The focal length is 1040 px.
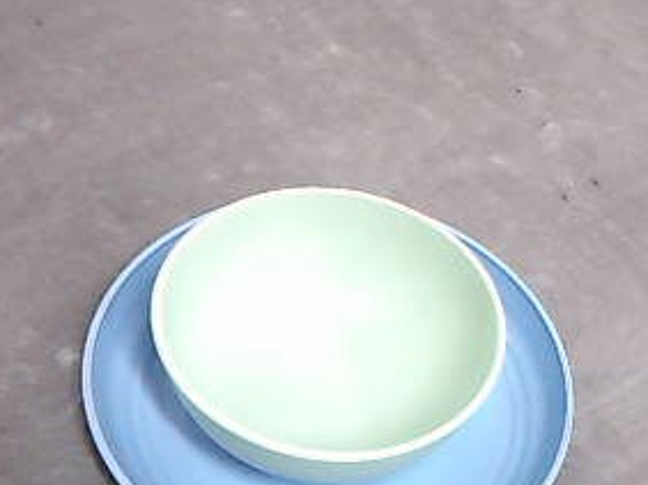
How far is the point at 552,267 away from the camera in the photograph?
51.6 cm

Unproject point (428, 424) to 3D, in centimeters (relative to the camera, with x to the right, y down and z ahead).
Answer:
(4.1, 7.3, 41.4)

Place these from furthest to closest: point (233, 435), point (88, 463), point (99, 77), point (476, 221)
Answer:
point (99, 77) → point (476, 221) → point (88, 463) → point (233, 435)

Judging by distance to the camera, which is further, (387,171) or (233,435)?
(387,171)

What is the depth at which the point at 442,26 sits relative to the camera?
0.647 m

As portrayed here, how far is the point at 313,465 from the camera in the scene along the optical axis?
14.70 inches

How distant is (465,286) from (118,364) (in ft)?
0.475

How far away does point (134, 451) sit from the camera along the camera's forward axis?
0.414 metres

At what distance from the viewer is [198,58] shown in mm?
598

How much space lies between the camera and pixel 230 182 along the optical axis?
0.536m

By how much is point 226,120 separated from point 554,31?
8.90 inches

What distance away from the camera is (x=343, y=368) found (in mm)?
455

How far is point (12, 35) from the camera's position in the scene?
592mm

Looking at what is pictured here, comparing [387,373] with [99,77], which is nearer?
[387,373]

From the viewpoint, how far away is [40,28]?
59.8cm

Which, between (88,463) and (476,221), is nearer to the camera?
(88,463)

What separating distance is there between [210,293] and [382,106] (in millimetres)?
197

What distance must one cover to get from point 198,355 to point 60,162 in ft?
0.506

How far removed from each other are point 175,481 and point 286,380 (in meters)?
0.066

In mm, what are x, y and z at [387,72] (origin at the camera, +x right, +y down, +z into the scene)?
(37, -97, 609)

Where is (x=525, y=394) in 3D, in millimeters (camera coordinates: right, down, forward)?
(88, 67, 450)

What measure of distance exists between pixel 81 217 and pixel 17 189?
0.033 meters

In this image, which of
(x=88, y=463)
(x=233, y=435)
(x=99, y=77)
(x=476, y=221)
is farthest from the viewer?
(x=99, y=77)
